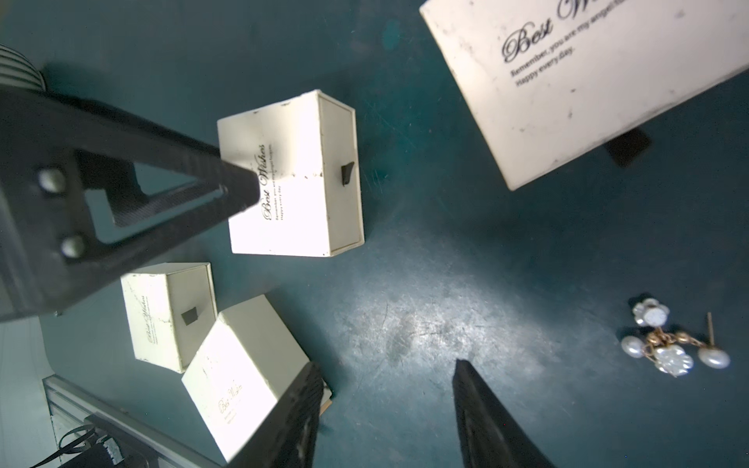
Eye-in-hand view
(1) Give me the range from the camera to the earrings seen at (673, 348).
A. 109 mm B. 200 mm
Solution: A
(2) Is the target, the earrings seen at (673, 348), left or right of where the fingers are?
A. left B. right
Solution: B
